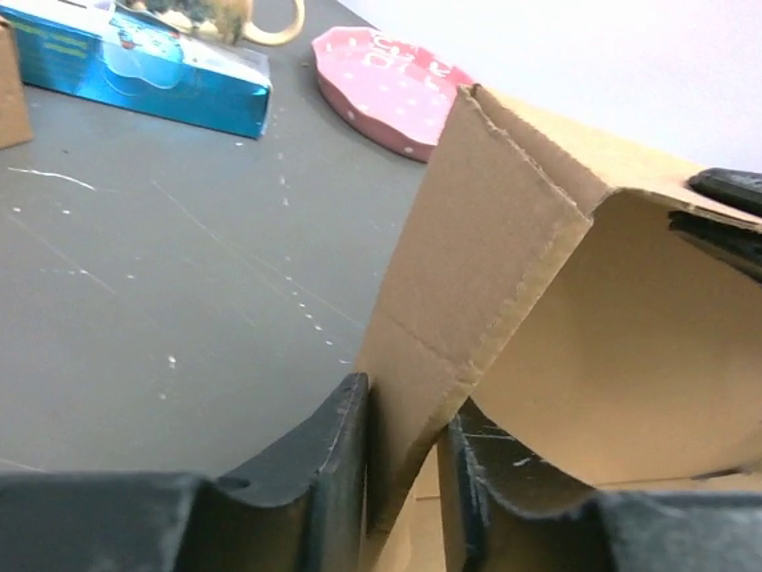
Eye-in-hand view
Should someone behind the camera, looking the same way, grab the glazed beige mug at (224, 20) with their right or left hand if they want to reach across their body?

Right

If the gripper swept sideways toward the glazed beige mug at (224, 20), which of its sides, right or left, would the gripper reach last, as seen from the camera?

Left

